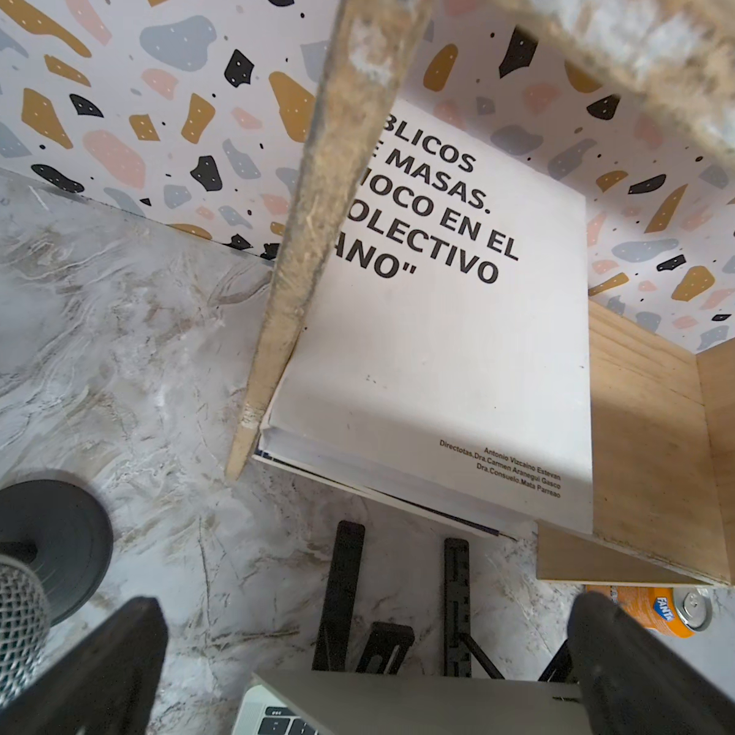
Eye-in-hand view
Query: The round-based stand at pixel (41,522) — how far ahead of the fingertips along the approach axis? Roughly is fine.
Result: 0.19 meters
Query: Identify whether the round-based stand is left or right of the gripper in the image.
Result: Left
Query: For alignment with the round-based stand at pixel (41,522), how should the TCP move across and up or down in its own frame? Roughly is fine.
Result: Left 0.27 meters, then down 0.16 meters
